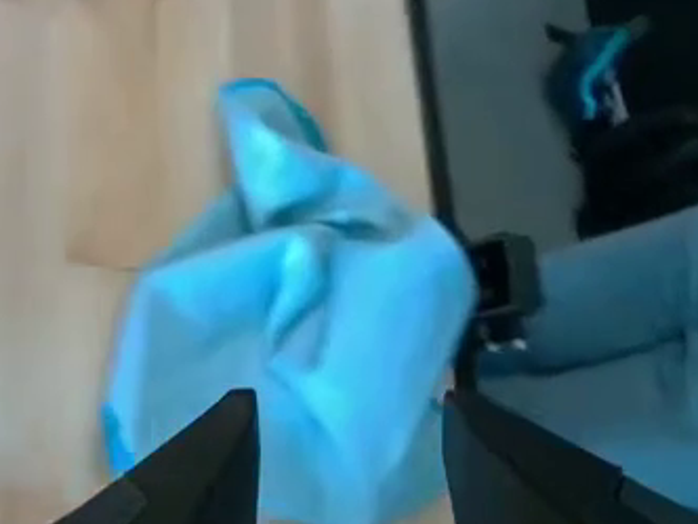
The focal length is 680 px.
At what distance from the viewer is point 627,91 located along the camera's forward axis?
101.70 inches

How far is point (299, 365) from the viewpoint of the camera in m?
0.335

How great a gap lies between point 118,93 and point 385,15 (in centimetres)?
21.4

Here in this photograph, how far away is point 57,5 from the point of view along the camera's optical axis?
1.057ft

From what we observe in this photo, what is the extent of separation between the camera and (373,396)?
0.336m

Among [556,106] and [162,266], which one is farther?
[556,106]

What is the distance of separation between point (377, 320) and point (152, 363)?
111 millimetres

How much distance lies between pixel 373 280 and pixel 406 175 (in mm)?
119

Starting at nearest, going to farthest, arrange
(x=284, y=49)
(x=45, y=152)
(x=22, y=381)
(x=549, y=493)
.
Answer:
(x=549, y=493), (x=22, y=381), (x=45, y=152), (x=284, y=49)

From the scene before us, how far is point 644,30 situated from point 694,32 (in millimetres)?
184

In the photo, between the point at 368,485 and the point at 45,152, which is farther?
the point at 368,485

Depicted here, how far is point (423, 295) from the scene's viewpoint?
348 mm

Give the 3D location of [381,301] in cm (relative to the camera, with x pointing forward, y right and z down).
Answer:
(34.0, 1.5, 2.0)

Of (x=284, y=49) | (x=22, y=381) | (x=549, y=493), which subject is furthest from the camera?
(x=284, y=49)

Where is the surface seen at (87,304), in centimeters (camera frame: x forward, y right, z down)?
(29.2, -11.6, 1.9)

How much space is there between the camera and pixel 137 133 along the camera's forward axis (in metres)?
0.329

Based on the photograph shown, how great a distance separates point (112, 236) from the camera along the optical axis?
0.307 meters

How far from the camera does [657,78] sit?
250.7cm

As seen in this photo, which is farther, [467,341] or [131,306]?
[467,341]

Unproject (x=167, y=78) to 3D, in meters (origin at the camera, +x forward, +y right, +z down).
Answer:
(0.349, -0.094, -0.094)

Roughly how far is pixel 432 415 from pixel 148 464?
0.299 meters

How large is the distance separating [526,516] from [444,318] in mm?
282

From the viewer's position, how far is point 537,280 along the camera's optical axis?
434mm
